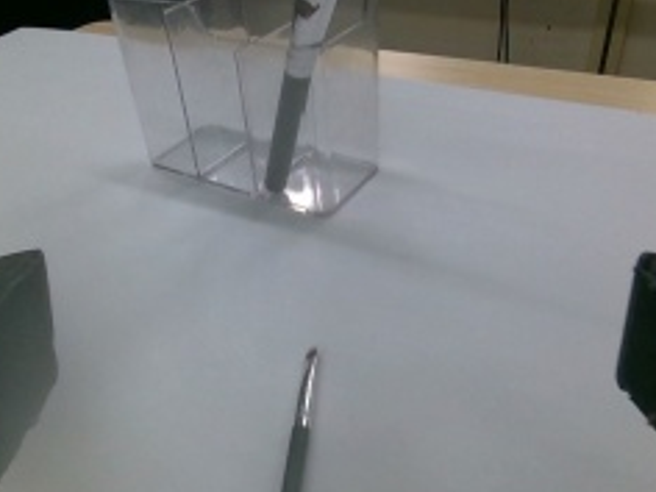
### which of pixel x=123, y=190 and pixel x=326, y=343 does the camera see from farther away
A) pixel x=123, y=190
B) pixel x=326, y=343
A

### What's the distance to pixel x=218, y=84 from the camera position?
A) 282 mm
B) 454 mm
A

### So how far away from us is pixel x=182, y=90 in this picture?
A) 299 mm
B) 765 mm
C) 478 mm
A

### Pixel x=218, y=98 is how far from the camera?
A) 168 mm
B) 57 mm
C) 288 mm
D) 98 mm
C

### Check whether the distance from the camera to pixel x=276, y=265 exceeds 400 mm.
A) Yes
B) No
B

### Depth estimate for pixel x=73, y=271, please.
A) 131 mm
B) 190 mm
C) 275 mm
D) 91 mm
C

